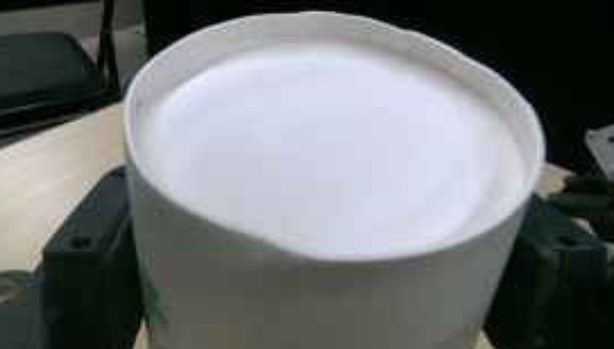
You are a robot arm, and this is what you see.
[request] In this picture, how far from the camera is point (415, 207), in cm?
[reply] Around 6.5 cm.
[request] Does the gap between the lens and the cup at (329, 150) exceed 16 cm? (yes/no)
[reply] No.
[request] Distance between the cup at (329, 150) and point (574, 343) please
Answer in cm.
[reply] Around 4.7 cm.
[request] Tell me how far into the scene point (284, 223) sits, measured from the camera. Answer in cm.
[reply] Around 6.1 cm.
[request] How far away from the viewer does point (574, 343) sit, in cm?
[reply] Around 7.9 cm.
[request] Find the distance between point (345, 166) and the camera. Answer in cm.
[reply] Around 6.9 cm.
